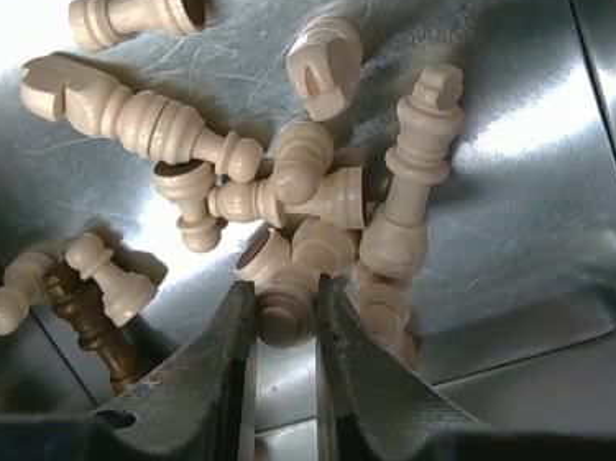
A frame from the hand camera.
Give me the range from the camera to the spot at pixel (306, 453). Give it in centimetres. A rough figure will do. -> 20cm
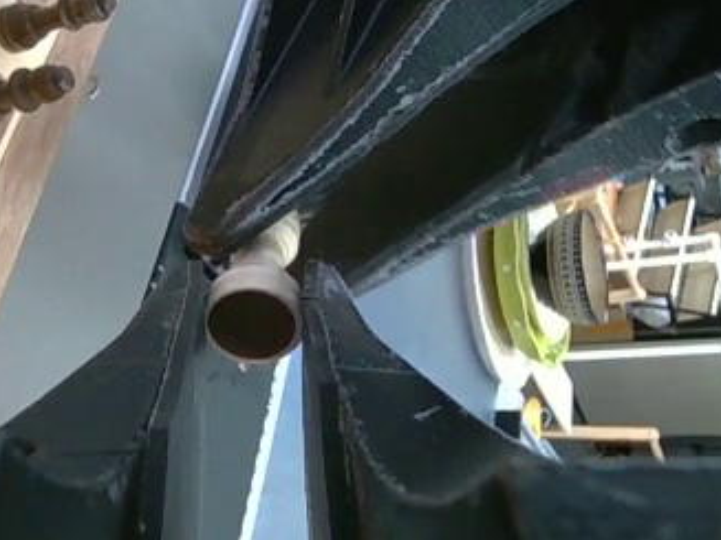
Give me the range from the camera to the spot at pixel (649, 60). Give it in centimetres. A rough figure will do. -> 14cm
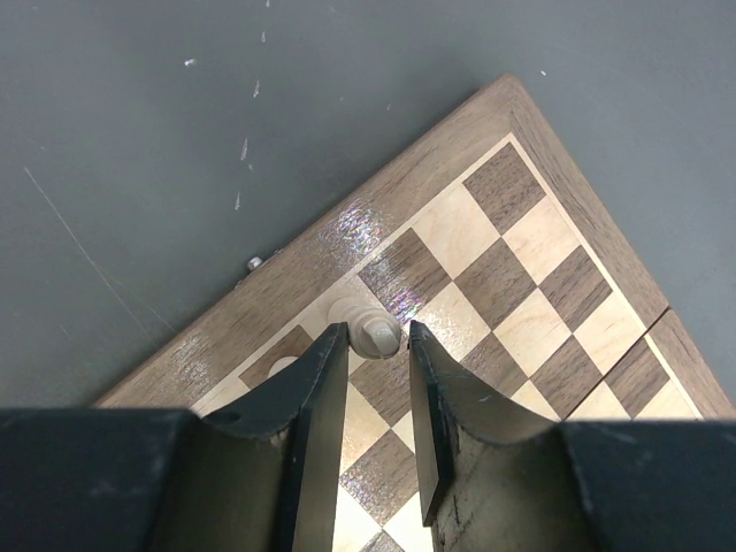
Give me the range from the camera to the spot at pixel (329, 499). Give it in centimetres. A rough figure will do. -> 10cm
